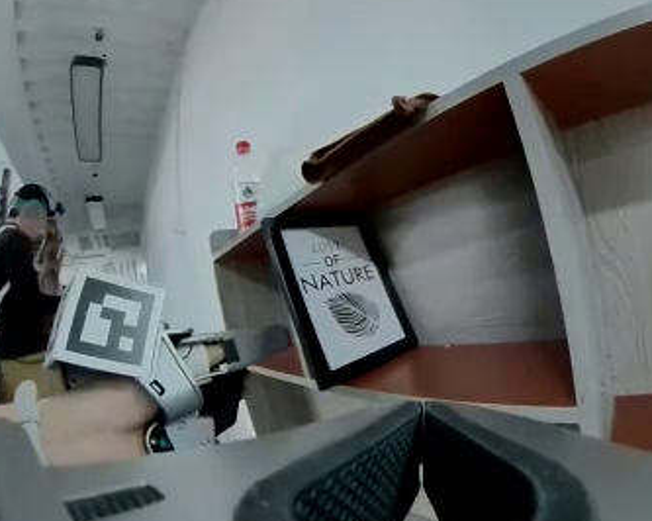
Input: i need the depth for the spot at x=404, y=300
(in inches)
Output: roughly 15.5 in
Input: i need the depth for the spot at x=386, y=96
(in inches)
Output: roughly 15.1 in
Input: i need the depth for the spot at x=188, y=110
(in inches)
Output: roughly 57.1 in
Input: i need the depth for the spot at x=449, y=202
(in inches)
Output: roughly 12.6 in
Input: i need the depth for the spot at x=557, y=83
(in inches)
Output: roughly 5.3 in
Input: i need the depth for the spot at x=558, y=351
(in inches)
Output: roughly 7.9 in
